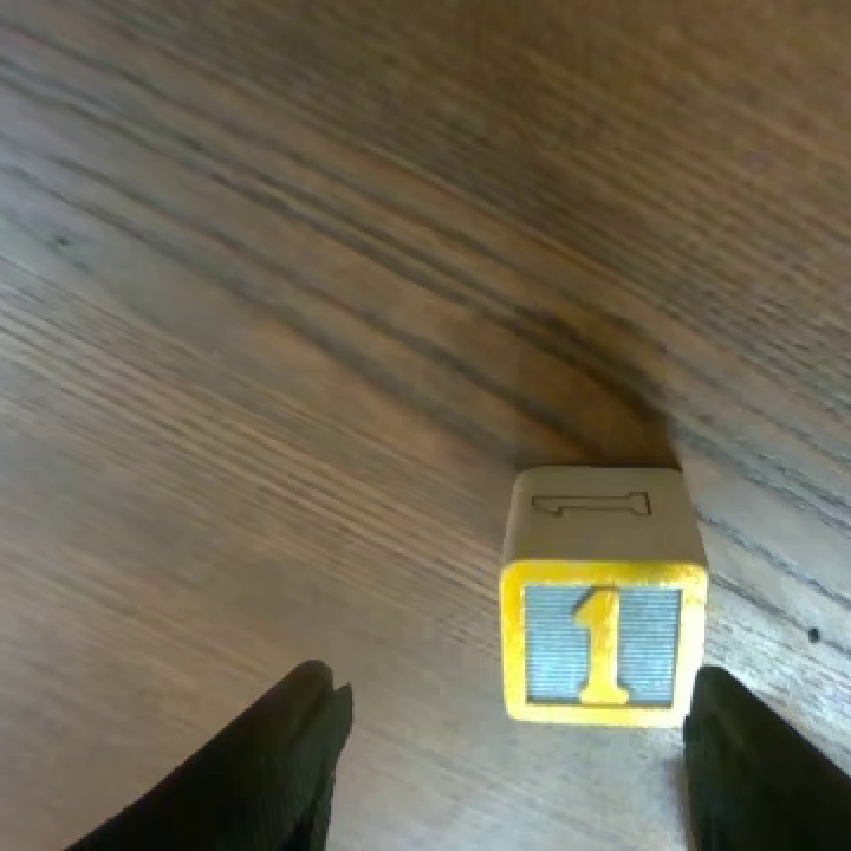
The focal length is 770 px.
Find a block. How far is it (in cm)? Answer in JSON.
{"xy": [606, 577], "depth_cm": 11.3}
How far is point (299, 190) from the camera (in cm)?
12.7
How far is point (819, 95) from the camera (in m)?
0.116
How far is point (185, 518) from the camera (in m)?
0.151
